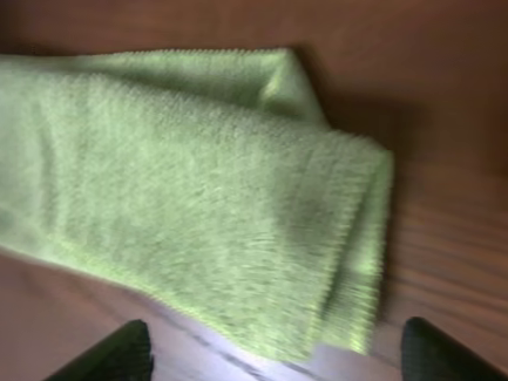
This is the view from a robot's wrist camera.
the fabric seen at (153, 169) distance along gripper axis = 0.085 metres
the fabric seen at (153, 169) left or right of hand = left
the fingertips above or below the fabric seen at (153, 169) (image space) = below
